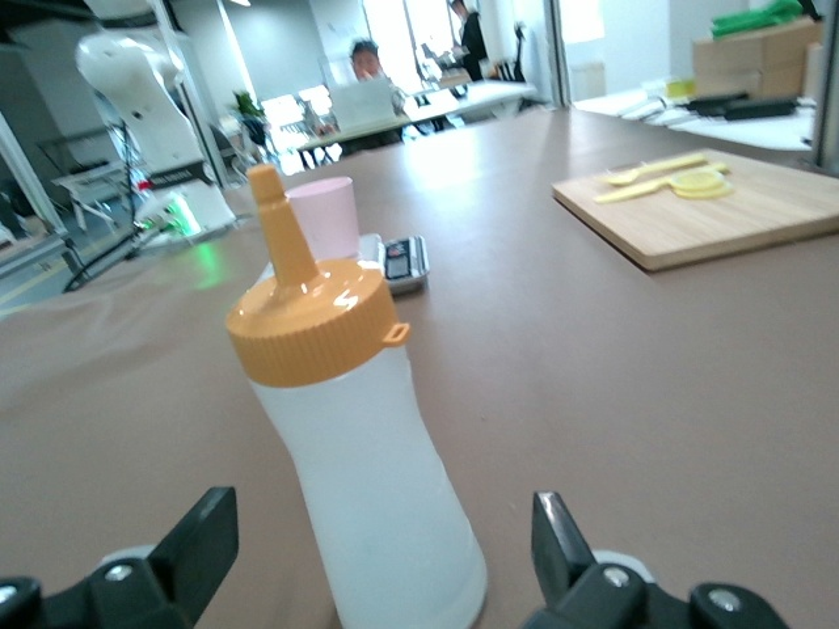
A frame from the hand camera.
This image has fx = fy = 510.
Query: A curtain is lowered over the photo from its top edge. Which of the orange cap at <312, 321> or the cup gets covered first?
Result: the cup
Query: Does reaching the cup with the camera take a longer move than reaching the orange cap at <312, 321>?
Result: yes
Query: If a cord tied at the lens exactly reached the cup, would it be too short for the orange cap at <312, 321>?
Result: no
